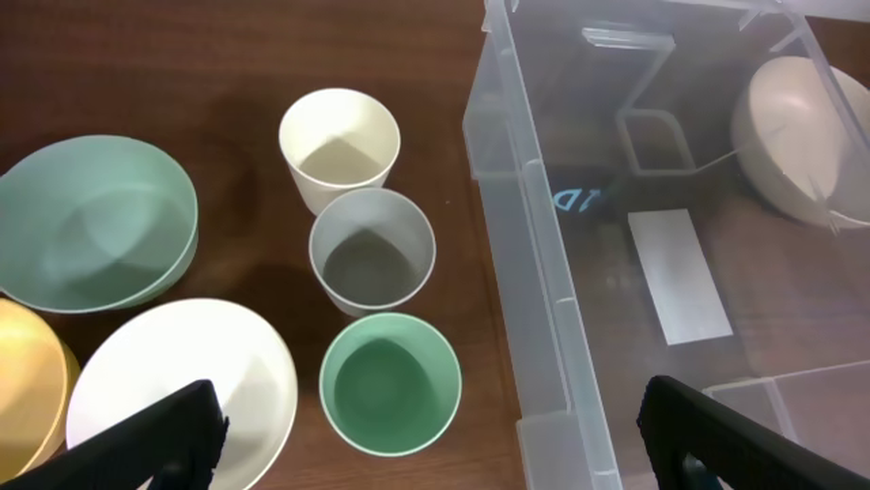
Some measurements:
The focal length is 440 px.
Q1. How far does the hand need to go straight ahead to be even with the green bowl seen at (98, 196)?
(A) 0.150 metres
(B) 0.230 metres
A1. B

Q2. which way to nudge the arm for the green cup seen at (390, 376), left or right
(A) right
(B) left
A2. B

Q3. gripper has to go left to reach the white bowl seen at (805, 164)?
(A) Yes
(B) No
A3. B

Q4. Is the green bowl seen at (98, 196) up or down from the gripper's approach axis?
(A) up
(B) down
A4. B

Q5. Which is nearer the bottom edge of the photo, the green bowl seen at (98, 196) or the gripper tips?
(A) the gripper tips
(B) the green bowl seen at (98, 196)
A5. A

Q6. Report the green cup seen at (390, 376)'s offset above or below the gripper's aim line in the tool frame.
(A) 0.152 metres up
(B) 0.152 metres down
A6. B

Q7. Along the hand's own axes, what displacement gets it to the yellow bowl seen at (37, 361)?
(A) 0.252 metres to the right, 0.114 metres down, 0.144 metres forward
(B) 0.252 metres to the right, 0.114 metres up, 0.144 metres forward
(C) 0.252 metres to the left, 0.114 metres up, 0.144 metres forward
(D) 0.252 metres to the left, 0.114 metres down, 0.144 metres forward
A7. D

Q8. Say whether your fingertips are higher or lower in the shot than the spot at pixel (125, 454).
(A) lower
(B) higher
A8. B

